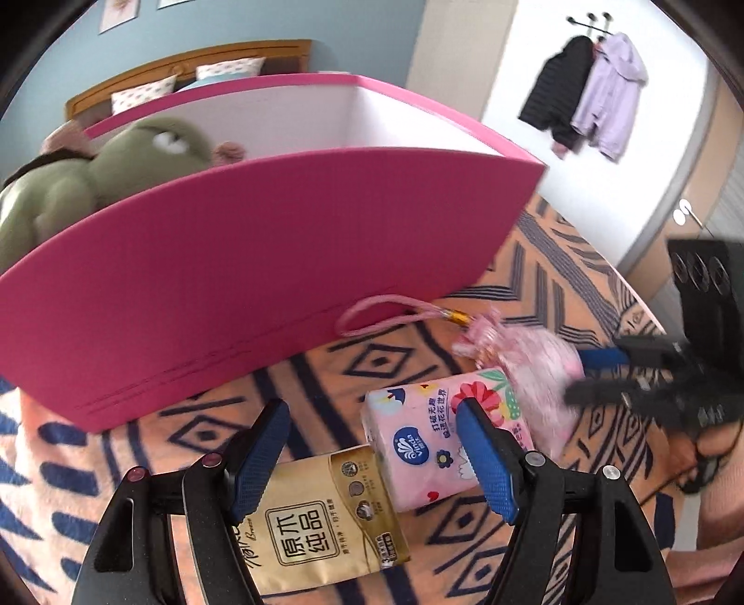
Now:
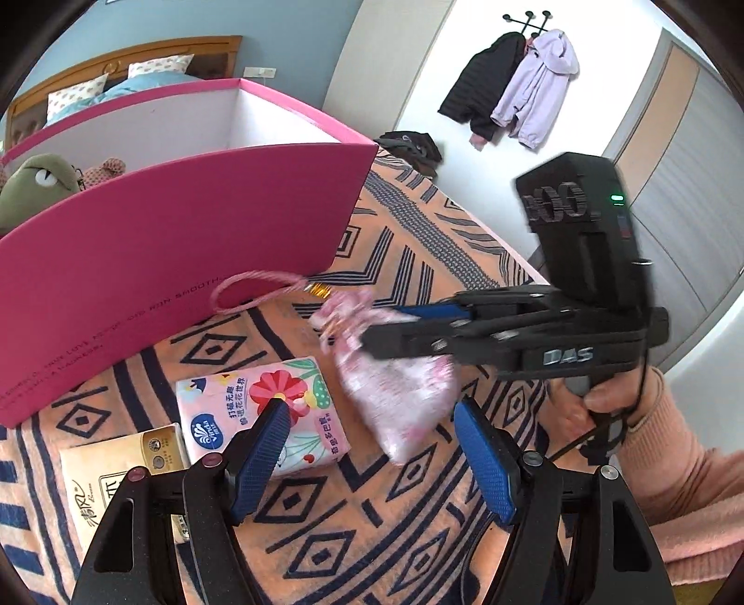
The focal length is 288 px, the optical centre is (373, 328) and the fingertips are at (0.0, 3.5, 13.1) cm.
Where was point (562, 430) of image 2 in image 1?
[671, 466]
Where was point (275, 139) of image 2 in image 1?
[417, 143]
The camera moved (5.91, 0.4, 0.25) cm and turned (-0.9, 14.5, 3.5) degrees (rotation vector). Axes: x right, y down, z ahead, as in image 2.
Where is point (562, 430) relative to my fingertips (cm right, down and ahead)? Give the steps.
Match in image 1: (671, 466)
Lens distortion: too large to triangulate
Depth by eye ≈ 16.1 cm
Right of the camera ≈ 13.2 cm
Down from the camera ≈ 7.1 cm
From the fingertips = (right, down, depth) - fingertips = (13.2, 7.1, 16.1) - (0.0, 3.5, 13.1) = (13.2, 3.6, 3.0) cm
Would the fingertips close on that exact spot? no
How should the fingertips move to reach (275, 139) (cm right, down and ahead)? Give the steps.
Match in image 1: (417, 143)
Lens distortion: too large to triangulate
Depth by eye ≈ 20.5 cm
Right of the camera ≈ -8.8 cm
Down from the camera ≈ -16.8 cm
From the fingertips = (right, down, depth) - fingertips = (-8.8, -16.8, 20.5) - (0.0, 3.5, 13.1) = (-8.8, -20.3, 7.4) cm
Would the fingertips close on that exact spot? no
